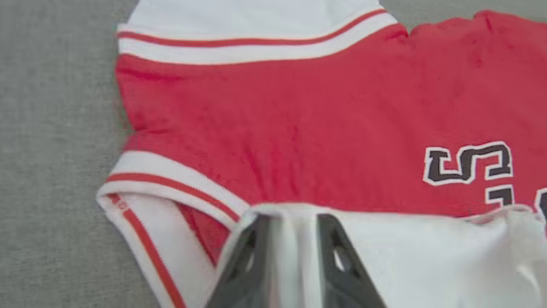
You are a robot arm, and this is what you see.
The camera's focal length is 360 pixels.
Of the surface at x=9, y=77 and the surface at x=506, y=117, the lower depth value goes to the surface at x=9, y=77.
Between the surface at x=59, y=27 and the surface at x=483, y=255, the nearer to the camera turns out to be the surface at x=483, y=255.
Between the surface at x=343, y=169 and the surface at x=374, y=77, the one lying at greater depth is the surface at x=374, y=77.
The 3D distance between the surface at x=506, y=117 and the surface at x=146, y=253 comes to 221 mm.
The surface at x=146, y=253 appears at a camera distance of 137 mm.
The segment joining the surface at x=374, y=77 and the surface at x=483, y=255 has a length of 112 mm.
